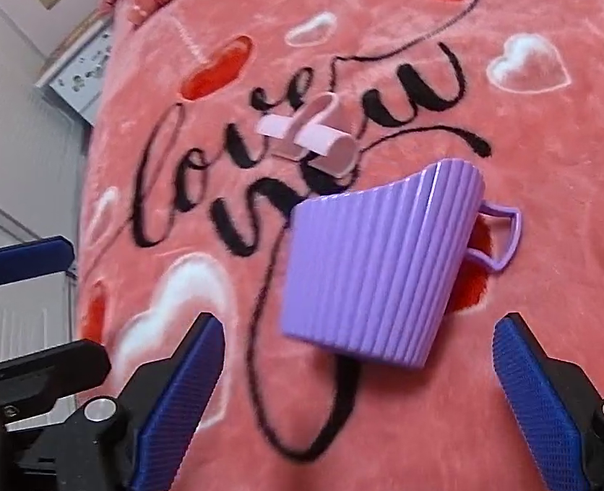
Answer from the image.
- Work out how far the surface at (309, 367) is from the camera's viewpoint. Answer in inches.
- 7.4 inches
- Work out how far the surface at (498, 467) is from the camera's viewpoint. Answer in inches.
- 5.0 inches
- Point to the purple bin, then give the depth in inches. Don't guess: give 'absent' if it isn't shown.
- (381, 266), 5.5 inches
